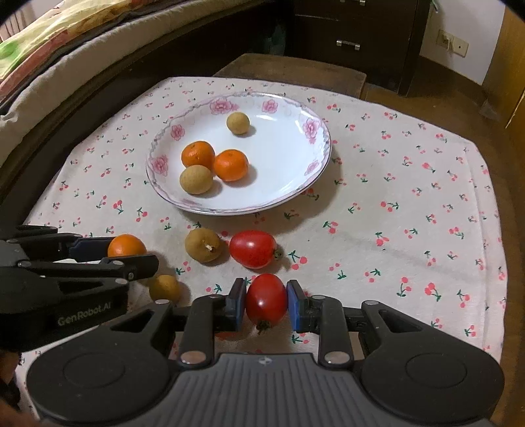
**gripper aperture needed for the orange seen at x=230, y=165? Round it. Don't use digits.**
Three centimetres

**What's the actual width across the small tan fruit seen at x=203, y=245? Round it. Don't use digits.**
Three centimetres

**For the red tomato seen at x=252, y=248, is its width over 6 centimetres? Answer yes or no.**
No

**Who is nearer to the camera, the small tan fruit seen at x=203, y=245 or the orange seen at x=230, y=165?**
The small tan fruit

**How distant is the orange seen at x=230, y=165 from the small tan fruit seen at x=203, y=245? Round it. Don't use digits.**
Eight centimetres

